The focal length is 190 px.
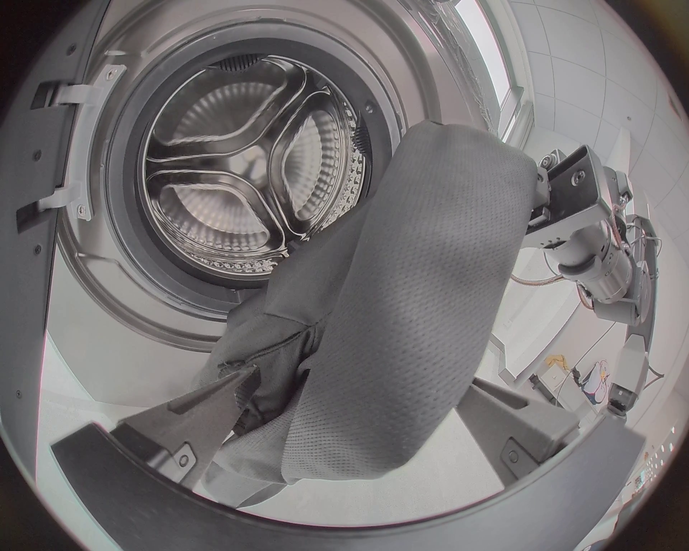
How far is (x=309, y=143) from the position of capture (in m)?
0.40

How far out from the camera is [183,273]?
0.19 meters

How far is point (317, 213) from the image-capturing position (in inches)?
21.11

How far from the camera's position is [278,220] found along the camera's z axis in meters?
0.47

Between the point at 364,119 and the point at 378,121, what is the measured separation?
0.02 m

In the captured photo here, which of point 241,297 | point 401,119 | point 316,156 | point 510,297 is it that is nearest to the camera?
point 401,119

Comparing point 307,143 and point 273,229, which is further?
point 273,229

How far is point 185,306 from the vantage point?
171 millimetres

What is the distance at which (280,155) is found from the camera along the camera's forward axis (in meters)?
0.37

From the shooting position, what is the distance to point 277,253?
1.701ft

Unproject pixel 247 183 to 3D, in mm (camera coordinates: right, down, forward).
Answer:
(-218, -208, 365)

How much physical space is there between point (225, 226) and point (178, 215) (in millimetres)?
116

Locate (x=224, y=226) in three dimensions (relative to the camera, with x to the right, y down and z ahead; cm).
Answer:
(-29.2, -11.9, 40.1)

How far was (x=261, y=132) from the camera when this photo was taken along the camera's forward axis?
316 millimetres

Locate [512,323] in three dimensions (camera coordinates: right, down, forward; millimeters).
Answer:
(2048, 590, 1724)

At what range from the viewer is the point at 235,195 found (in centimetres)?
37.6

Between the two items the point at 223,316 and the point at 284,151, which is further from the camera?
the point at 284,151

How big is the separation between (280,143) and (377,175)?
26.8cm

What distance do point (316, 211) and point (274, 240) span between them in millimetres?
149

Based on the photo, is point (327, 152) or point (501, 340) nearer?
point (327, 152)

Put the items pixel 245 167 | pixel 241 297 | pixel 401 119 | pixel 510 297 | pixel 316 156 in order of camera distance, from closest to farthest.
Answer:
pixel 401 119, pixel 241 297, pixel 245 167, pixel 316 156, pixel 510 297

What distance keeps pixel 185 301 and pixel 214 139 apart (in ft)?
1.12

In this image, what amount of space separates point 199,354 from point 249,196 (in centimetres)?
35.1
